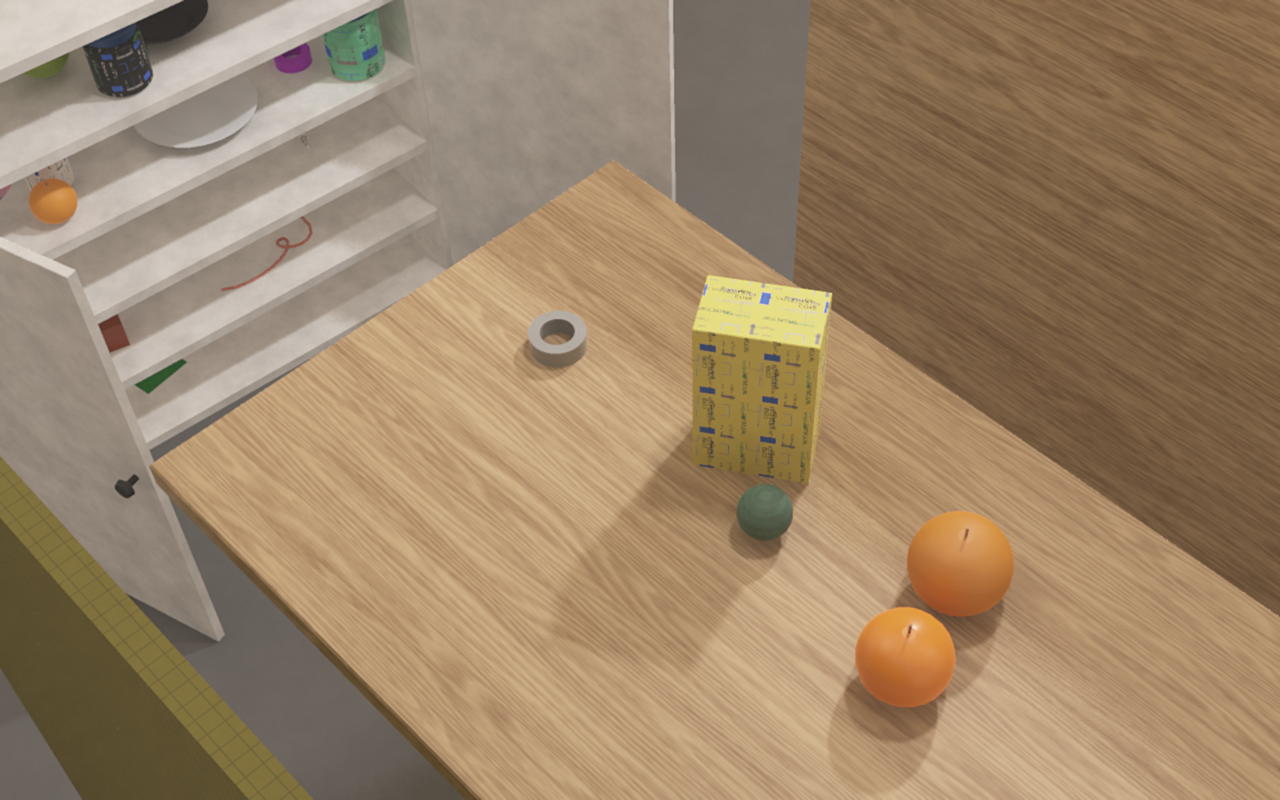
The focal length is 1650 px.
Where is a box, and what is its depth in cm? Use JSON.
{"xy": [758, 377], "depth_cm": 130.0}
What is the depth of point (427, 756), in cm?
125.5
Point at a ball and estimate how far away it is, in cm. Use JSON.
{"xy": [764, 512], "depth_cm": 132.0}
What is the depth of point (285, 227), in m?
2.73
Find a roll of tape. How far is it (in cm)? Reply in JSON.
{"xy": [561, 351], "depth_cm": 146.9}
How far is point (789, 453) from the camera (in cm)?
136.4
